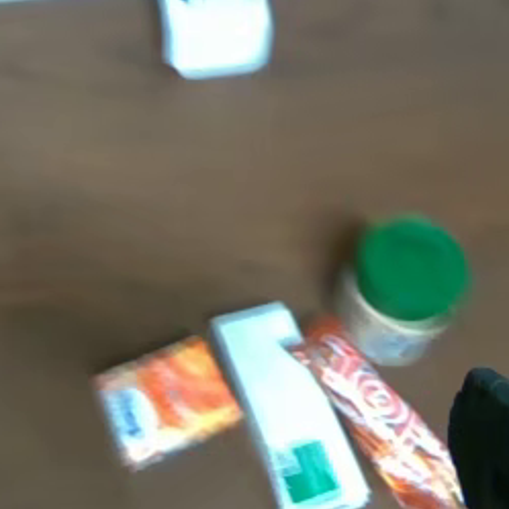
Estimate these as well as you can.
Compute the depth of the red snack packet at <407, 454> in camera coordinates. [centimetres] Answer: 39.3 centimetres
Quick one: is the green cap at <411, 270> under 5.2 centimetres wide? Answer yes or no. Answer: No
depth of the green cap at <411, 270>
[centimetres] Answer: 40.4 centimetres
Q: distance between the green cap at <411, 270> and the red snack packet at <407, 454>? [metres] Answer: 0.109 metres
